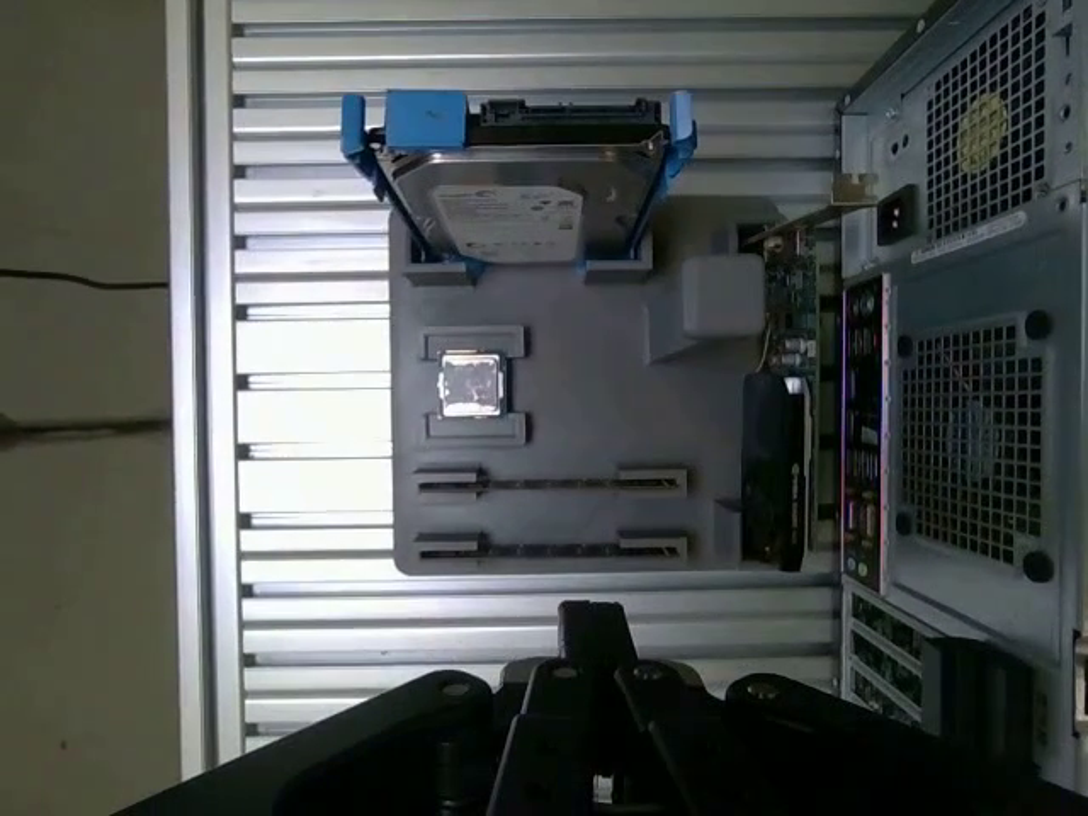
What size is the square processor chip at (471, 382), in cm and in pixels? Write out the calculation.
Actual size ≈ 3.4 cm
Edges: (471, 352), (471, 417)
Size in pixels = 417 − 352 = 65 px
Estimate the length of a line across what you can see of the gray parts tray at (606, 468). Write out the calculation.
Actual size ≈ 16.4 cm
Edges: (574, 271), (574, 570)
Size in pixels = 570 − 271 = 299 px
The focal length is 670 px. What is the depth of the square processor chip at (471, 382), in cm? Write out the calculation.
Distance from the camera = focal length × actual size ÷ size in pixels = 670 × 3.4 ÷ 65 = 35.0 cm
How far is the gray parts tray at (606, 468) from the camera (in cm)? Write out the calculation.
Distance from the camera = focal length × actual size ÷ size in pixels = 670 × 16.4 ÷ 299 = 36.7 cm
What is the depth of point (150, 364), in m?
1.153
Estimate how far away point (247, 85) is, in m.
0.375
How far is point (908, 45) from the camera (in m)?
0.299
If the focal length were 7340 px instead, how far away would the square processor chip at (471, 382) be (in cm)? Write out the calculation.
Distance from the camera = focal length × actual size ÷ size in pixels = 7340 × 3.4 ÷ 65 = 383.9 cm
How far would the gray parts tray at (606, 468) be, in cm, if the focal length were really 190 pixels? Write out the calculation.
Distance from the camera = focal length × actual size ÷ size in pixels = 190 × 16.4 ÷ 299 = 10.4 cm
